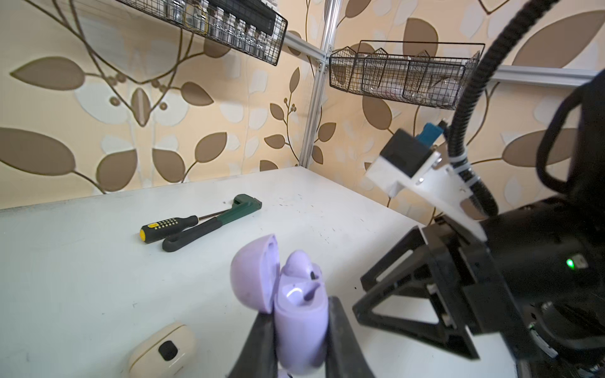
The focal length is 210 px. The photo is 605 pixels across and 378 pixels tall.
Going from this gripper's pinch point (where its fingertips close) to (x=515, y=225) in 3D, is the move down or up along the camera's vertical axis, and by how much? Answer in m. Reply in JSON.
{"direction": "up", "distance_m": 0.028}

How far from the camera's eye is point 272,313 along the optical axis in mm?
77

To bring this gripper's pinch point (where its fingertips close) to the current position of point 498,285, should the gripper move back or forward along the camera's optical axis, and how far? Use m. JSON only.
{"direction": "forward", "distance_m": 0.024}

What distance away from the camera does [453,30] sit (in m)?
0.58

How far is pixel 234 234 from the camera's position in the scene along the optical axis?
1.365 ft

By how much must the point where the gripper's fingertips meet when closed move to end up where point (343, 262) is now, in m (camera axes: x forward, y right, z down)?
(0.314, 0.080, 0.083)

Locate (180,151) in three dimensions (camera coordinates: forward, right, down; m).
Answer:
(0.565, -0.327, -0.094)

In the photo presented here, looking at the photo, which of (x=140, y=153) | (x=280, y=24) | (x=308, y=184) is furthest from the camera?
(x=308, y=184)

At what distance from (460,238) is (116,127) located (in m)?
0.61

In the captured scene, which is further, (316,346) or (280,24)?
(280,24)

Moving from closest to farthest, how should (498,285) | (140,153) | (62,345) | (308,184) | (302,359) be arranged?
1. (302,359)
2. (498,285)
3. (62,345)
4. (140,153)
5. (308,184)

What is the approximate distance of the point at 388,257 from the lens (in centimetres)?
21.1

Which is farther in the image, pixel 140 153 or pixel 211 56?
pixel 211 56

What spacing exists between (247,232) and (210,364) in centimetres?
23.0

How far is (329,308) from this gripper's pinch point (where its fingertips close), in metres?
0.02

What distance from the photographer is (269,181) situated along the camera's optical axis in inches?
27.56

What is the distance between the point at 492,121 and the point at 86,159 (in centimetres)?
96.3

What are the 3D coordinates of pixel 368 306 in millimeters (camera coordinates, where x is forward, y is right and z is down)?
(169, 53, 88)

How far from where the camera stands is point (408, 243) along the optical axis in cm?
20.4

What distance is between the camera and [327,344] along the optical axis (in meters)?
0.07

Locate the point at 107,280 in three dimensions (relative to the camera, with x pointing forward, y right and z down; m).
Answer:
(0.279, -0.257, 0.114)

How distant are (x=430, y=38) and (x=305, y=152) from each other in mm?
554

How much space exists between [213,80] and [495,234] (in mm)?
635

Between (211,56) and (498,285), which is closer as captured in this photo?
(498,285)

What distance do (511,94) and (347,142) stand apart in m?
0.47

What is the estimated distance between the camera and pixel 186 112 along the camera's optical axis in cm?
54.4

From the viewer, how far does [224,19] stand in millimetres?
388
